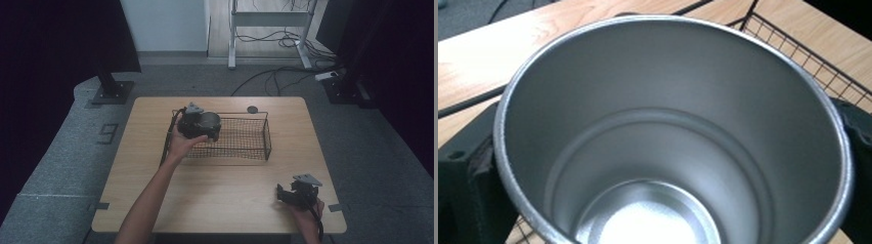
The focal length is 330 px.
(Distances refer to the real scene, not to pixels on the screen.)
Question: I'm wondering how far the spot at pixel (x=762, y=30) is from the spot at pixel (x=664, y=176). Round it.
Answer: 36 cm

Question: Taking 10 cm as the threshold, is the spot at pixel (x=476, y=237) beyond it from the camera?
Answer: no

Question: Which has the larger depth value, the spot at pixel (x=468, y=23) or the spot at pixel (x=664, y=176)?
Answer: the spot at pixel (x=468, y=23)

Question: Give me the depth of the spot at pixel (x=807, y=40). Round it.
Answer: 43 cm

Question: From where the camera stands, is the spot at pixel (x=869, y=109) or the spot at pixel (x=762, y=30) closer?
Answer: the spot at pixel (x=869, y=109)

